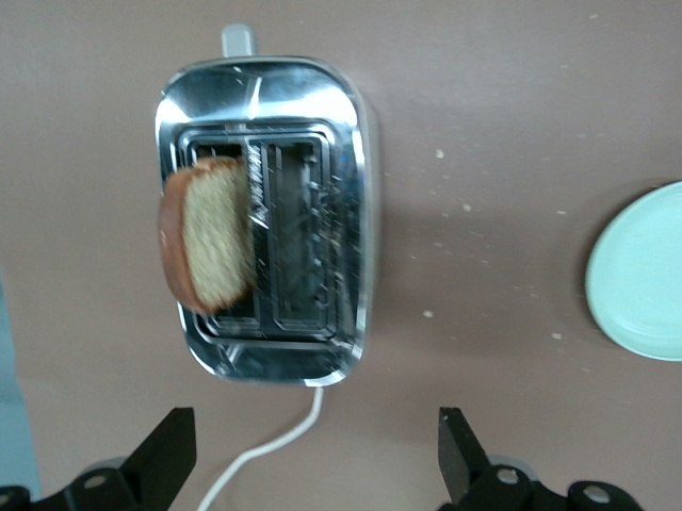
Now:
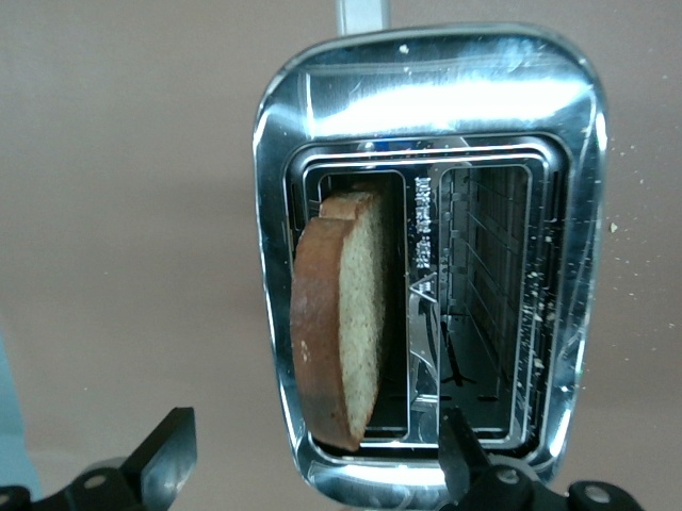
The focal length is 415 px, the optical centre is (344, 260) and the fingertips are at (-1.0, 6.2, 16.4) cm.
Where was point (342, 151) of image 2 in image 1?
[207, 130]
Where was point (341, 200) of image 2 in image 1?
[205, 159]
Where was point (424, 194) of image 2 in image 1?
[255, 157]
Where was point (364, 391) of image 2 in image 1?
[218, 280]
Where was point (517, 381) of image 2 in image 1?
[324, 286]
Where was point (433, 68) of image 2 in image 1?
[254, 81]
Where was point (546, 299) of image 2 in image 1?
[337, 229]
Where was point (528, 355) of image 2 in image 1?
[328, 267]
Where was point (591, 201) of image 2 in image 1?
[352, 164]
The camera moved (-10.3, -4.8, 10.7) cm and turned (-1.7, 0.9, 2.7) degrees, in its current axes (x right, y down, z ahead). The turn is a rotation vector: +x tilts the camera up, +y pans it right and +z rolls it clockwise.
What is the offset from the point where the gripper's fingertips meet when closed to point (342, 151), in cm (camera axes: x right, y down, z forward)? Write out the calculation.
Match in image 1: (207, 130)
Lens distortion: small
Without the rotation = (207, 130) rotated by (1.7, -0.9, -2.7) degrees = (192, 122)
Disparity in x = 192 - 342 = -150 px
Pixels from centre = 192 - 344 = -152 px
Depth = (focal length * move right - pixels from centre * move ahead) / disparity = (415 * (-10.3) - (-152) * 10.7) / (-150) = (-4274.5 - (-1626.4)) / (-150) = -2648.1 / (-150) = 17.7 cm
Right of the camera = (x - centre x) * depth / focal length = (342 - 344) * 17.7 / 415 = -0.1 cm
Down from the camera = (y - centre y) * depth / focal length = (151 - 260) * 17.7 / 415 = -4.6 cm
From the fingertips = (right, down, depth) - fingertips = (-0.1, -4.6, 17.7) - (-1.0, 6.2, 16.4) = (0.9, -10.8, 1.3) cm
Between the fingers? no
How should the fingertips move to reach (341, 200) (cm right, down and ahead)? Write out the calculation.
Match in image 1: (205, 159)
Lens distortion: small
Without the rotation = (205, 159) rotated by (1.7, -0.9, -2.7) degrees = (192, 152)
Disparity in x = 192 - 341 = -149 px
Pixels from centre = 192 - 344 = -152 px
Depth = (focal length * move right - pixels from centre * move ahead) / disparity = (415 * (-10.3) - (-152) * 10.7) / (-149) = (-4274.5 - (-1626.4)) / (-149) = -2648.1 / (-149) = 17.8 cm
Right of the camera = (x - centre x) * depth / focal length = (341 - 344) * 17.8 / 415 = -0.1 cm
Down from the camera = (y - centre y) * depth / focal length = (200 - 260) * 17.8 / 415 = -2.6 cm
From the fingertips = (right, down, depth) - fingertips = (-0.1, -2.6, 17.8) - (-1.0, 6.2, 16.4) = (0.9, -8.8, 1.4) cm
Between the fingers? no
